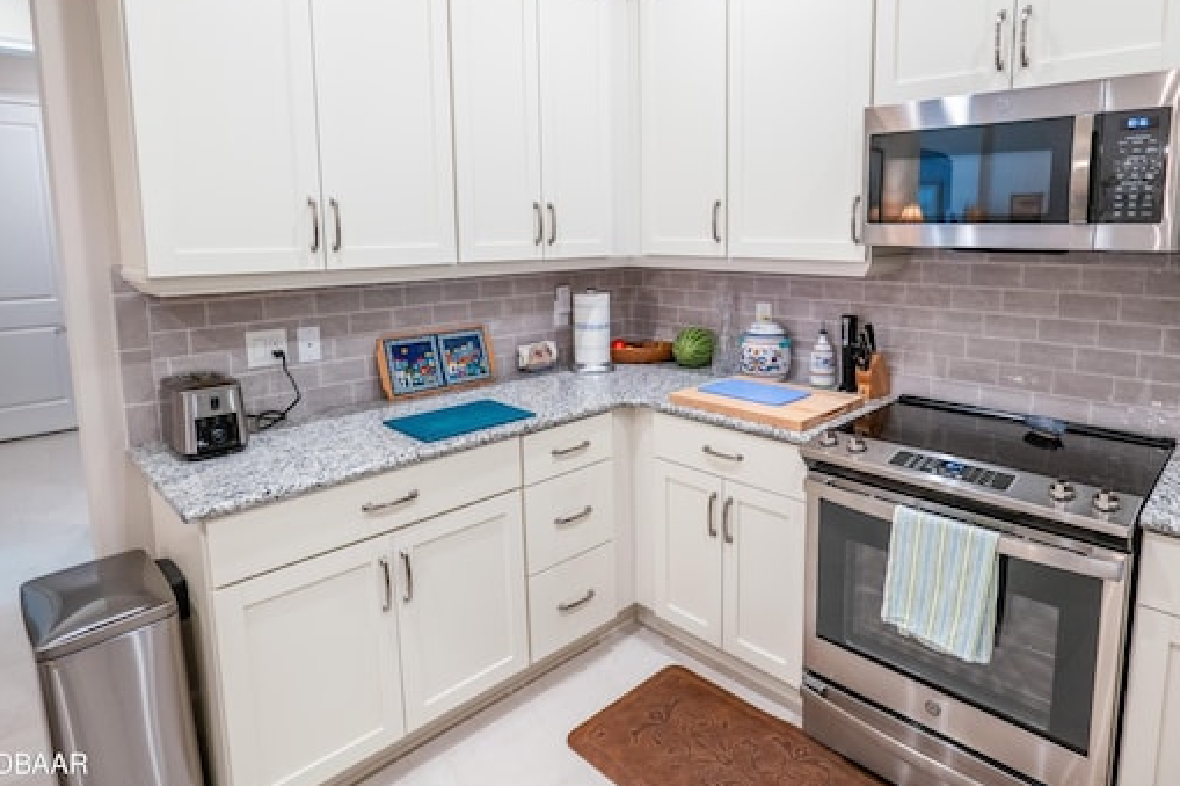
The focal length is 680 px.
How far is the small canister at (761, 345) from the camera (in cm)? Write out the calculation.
Endpoints: (765, 318), (765, 377)
Physical size ≈ 22.2 cm
Size in the image = 377 - 318 = 59 px
Depth = focal length * physical size / size in the image = 680 * 22.2 / 59 = 255.9 cm
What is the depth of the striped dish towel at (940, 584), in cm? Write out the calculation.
Endpoints: (939, 515), (939, 653)
Physical size ≈ 33.0 cm
Size in the image = 653 - 515 = 138 px
Depth = focal length * physical size / size in the image = 680 * 33.0 / 138 = 162.6 cm
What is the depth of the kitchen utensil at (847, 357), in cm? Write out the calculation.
Endpoints: (849, 313), (848, 392)
Physical size ≈ 27.4 cm
Size in the image = sqrt((849 - 848)^2 + (392 - 313)^2) = 79 px
Depth = focal length * physical size / size in the image = 680 * 27.4 / 79 = 235.8 cm
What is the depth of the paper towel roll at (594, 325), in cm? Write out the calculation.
Endpoints: (590, 289), (592, 372)
Physical size ≈ 33.7 cm
Size in the image = sqrt((592 - 590)^2 + (372 - 289)^2) = 83 px
Depth = focal length * physical size / size in the image = 680 * 33.7 / 83 = 276.1 cm
